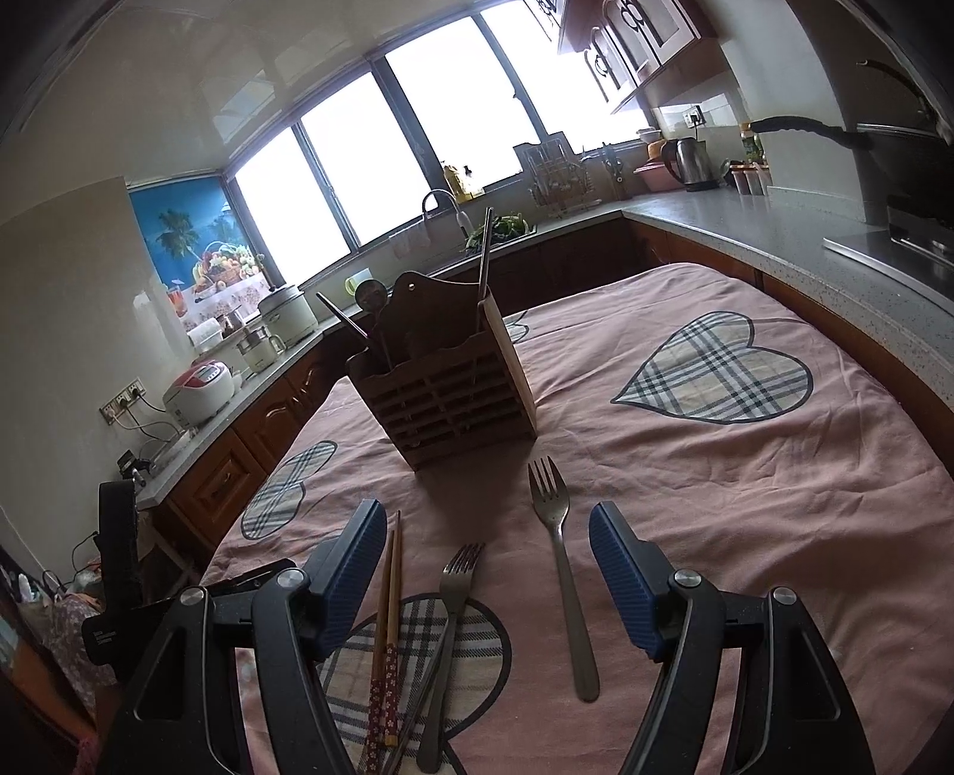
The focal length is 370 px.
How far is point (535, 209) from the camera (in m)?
1.647
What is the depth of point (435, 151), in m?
1.741
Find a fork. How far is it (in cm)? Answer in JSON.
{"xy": [548, 488], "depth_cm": 28.3}
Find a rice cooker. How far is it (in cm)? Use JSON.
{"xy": [203, 388], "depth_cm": 108.8}
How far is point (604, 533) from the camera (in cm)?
10.4
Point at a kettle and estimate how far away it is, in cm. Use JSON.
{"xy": [687, 152], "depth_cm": 98.9}
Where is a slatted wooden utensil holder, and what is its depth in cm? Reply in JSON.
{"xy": [455, 391], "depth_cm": 33.5}
